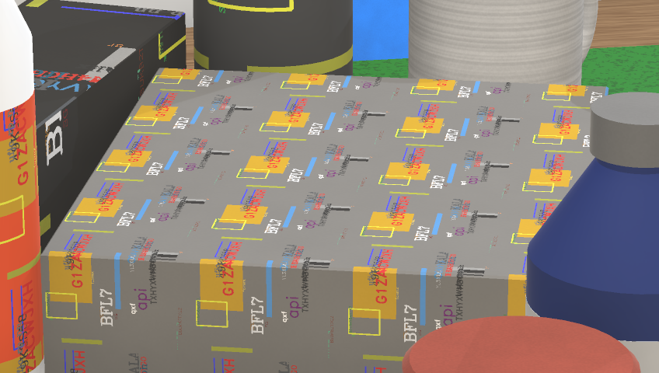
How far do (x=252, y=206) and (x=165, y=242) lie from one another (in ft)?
0.149

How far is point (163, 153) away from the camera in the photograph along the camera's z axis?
3.502 feet

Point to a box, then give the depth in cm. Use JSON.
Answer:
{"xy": [305, 221], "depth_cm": 100.1}

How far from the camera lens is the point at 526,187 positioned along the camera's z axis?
1.032 meters

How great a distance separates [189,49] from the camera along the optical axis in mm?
3533

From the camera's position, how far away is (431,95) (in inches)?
44.52

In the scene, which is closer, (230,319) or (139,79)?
(230,319)

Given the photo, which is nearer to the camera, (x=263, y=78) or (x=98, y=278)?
(x=98, y=278)

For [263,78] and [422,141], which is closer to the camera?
[422,141]

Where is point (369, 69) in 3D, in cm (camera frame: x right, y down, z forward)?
(1.9, -5.5, 134.4)

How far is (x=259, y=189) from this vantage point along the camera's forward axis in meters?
1.030

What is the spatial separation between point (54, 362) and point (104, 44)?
202 millimetres

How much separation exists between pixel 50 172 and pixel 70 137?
0.021 m

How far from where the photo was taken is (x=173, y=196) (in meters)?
1.024

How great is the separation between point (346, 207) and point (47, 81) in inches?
6.09

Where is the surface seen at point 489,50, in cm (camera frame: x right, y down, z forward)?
(6.7, -5.7, 118.8)

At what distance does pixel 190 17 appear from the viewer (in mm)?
3615

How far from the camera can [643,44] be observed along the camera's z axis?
11.645ft
